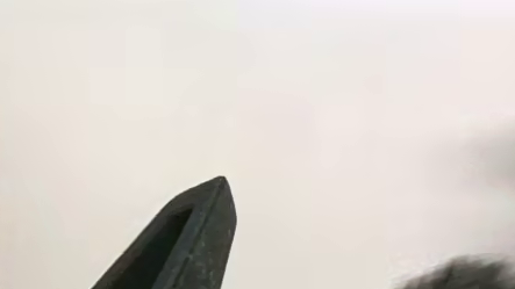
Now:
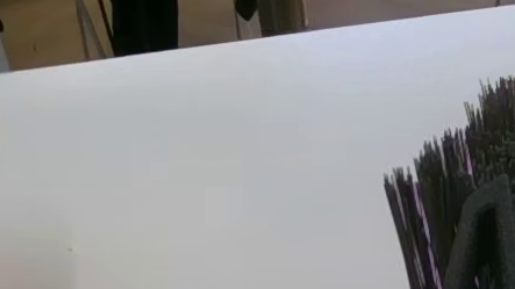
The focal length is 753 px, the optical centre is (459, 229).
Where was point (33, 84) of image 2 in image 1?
out of view
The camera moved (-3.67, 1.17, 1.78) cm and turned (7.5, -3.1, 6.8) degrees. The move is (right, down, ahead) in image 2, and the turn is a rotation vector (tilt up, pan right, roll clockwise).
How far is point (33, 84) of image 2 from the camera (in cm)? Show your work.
Match in image 1: out of view, so can't triangulate
Estimated depth ≈ 49.4 cm
